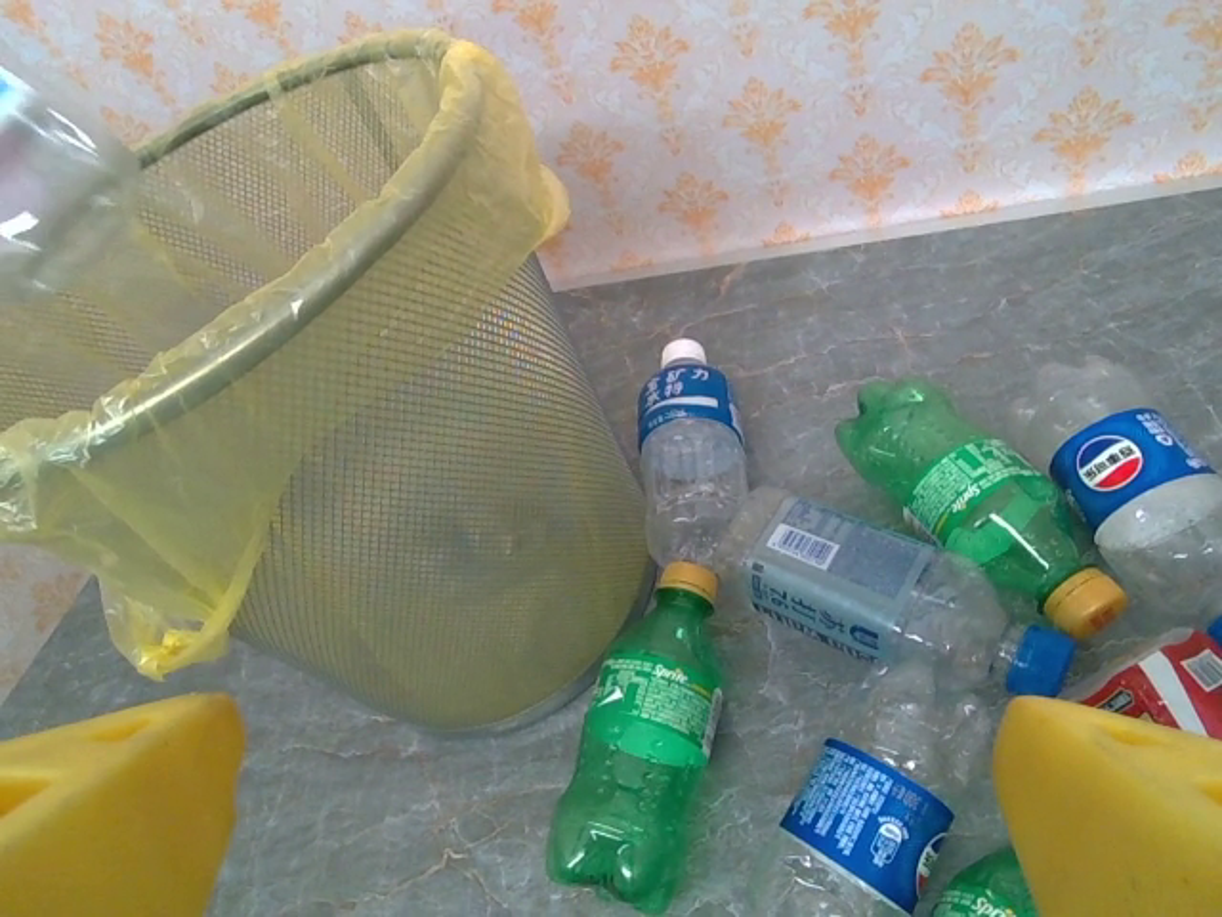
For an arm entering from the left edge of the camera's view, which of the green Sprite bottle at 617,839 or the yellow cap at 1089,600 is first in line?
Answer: the green Sprite bottle
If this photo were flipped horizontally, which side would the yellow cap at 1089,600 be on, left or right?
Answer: left
